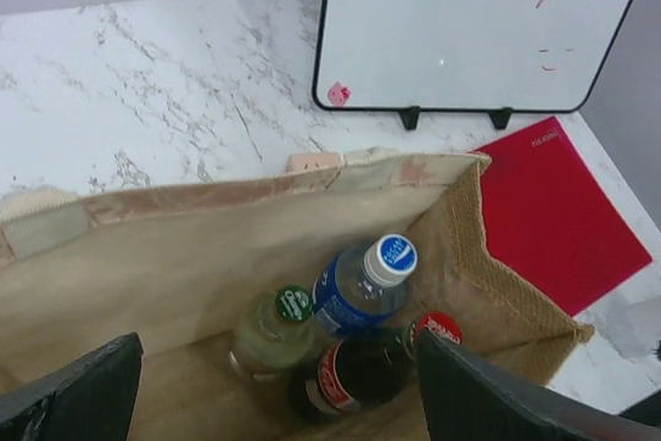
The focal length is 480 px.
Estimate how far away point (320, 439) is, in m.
0.42
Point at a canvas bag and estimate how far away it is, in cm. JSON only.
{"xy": [162, 263], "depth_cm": 33.1}
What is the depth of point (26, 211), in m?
0.22
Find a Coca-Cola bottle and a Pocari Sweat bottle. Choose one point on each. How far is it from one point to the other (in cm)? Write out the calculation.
Coca-Cola bottle: pixel (360, 373), depth ~ 32.5 cm
Pocari Sweat bottle: pixel (360, 288), depth ~ 34.2 cm
Offset across the image ~ 5.8 cm
Depth offset = 34.2 - 32.5 = 1.7 cm
Straight-line distance = sqrt(offset across the image**2 + depth offset**2) = sqrt(5.8**2 + 1.7**2) = 6.0 cm
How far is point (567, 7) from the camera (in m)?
0.59
